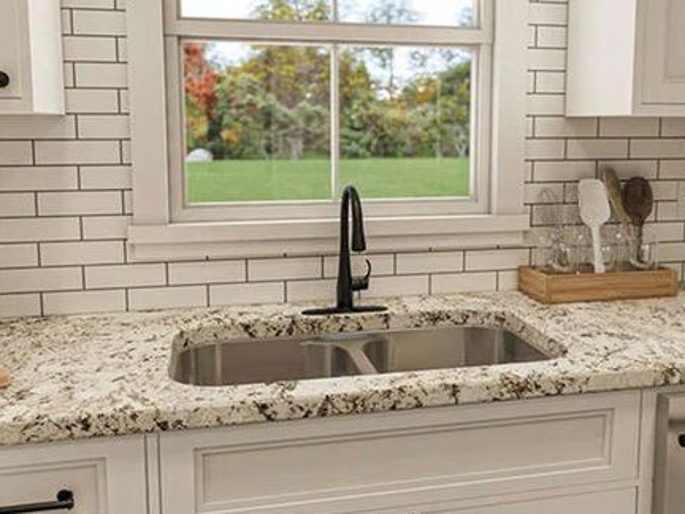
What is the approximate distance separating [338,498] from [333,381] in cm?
21

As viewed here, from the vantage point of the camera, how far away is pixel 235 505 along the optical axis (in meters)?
1.45

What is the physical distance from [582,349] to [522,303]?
1.39 ft

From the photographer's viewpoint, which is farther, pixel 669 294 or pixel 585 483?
pixel 669 294

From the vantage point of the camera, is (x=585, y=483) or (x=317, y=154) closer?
(x=585, y=483)

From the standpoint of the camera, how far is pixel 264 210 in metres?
2.11

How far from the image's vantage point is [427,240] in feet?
7.08

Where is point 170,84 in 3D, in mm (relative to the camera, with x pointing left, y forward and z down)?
(438, 2008, -443)

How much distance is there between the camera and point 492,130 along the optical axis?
7.02 feet

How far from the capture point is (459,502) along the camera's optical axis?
1.53 metres

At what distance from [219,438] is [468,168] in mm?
1149

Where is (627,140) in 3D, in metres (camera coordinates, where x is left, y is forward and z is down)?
(-0.83, 2.21, -0.34)

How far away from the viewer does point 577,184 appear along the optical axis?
2.18m

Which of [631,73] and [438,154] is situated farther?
[438,154]

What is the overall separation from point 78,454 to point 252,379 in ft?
2.23

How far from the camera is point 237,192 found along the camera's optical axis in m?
2.12

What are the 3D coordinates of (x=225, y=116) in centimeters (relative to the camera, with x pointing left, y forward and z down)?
(31, 208, -38)

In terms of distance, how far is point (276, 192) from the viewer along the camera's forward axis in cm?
214

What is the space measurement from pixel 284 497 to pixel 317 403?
0.20m

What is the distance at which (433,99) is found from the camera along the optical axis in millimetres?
2183

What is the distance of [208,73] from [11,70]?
59 cm
